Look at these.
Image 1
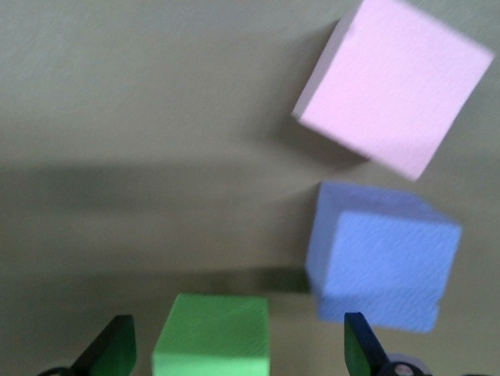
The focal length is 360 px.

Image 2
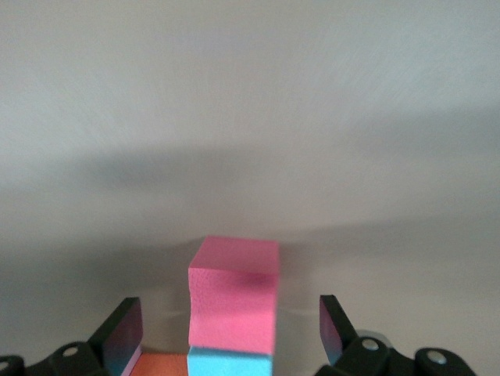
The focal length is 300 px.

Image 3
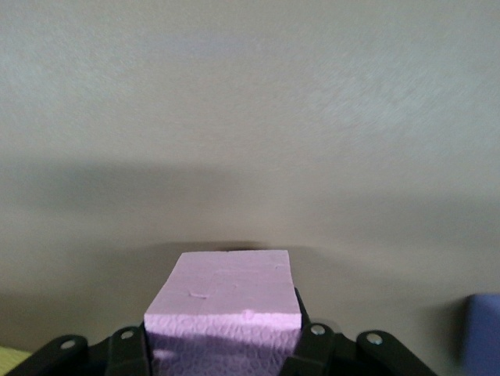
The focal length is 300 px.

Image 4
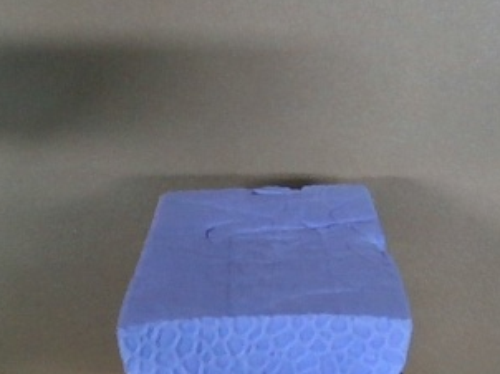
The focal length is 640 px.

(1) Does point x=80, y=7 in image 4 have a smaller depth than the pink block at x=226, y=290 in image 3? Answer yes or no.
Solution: No
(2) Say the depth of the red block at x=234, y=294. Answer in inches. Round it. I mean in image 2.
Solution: 8 inches
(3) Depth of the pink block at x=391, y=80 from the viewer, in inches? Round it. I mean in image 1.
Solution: 6 inches
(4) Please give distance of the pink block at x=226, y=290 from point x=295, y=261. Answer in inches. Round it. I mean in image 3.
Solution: 3 inches
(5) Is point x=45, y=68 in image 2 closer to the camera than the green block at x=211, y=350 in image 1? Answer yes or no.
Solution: No
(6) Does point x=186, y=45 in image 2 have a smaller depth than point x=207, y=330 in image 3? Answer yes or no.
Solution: No
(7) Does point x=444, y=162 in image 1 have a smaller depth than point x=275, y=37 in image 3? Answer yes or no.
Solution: No
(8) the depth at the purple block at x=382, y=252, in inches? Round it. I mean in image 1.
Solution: 6 inches
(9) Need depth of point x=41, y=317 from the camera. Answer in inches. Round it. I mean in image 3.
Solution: 8 inches
